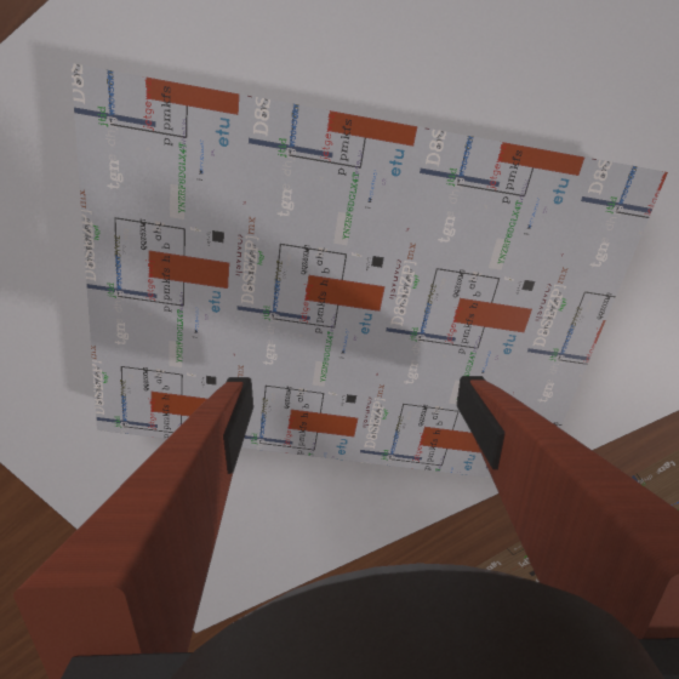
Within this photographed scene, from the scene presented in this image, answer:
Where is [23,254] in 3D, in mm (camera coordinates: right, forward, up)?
(-138, 175, 37)

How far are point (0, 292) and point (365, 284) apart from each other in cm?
16.5

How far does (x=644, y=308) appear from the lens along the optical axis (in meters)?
0.19

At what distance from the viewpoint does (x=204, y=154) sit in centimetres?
14.1

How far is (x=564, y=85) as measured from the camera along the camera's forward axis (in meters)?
0.15

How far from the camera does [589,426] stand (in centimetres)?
21.1

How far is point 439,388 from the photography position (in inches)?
6.95

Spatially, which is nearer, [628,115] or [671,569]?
[671,569]

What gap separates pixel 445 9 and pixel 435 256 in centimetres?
8.8

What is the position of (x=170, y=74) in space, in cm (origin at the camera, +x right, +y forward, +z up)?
(-6.4, 15.2, 10.0)

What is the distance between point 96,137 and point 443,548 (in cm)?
27.0

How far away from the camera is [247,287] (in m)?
0.16

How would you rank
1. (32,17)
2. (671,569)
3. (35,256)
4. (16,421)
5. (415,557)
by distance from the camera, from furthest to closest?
1. (415,557)
2. (16,421)
3. (35,256)
4. (32,17)
5. (671,569)

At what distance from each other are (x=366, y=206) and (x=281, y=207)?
0.03 meters

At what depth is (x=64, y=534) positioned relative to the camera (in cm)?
23.7

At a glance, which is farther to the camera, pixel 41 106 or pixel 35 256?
pixel 35 256

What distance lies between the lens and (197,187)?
14.5 centimetres
